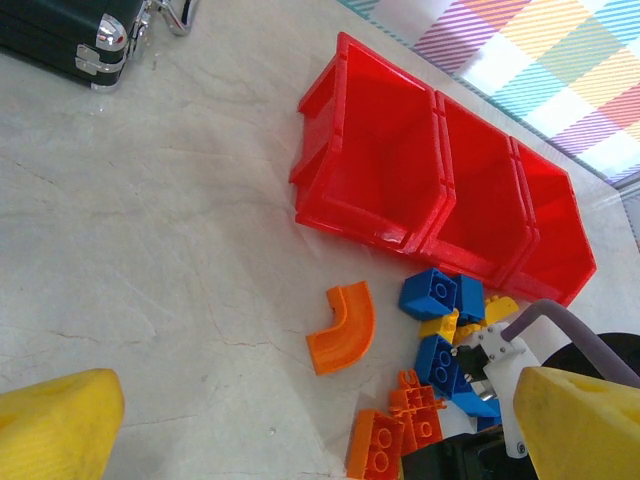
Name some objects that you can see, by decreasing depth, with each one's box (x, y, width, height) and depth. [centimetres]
plaid cloth: [339, 0, 301, 183]; 62.9 cm
red plastic bin: [503, 139, 93, 167]; 47.4 cm
red plastic bin: [419, 92, 120, 195]; 43.5 cm
red plastic bin: [290, 33, 165, 221]; 43.1 cm
blue toy block: [452, 275, 33, 51]; 38.5 cm
blue toy block: [399, 268, 58, 52]; 35.3 cm
orange toy block: [390, 370, 56, 85]; 31.7 cm
orange curved pipe: [306, 281, 69, 94]; 30.8 cm
orange toy block: [347, 409, 58, 71]; 28.3 cm
black case: [0, 0, 195, 91]; 25.3 cm

